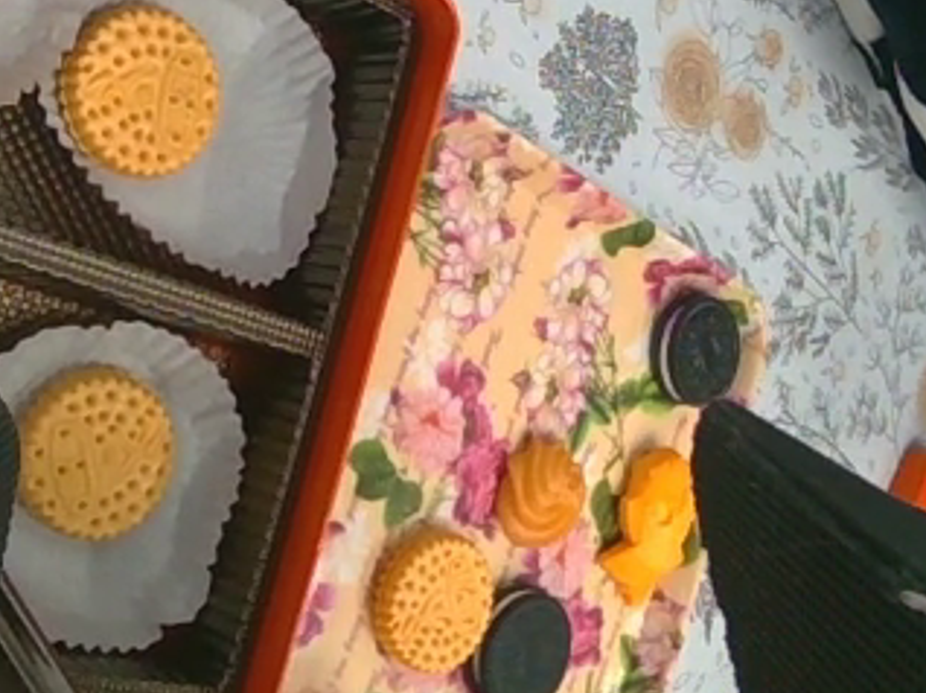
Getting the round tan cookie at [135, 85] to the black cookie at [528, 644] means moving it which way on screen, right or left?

right

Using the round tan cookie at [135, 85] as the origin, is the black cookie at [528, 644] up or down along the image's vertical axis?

down

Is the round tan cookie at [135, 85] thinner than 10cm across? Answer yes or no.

Yes.

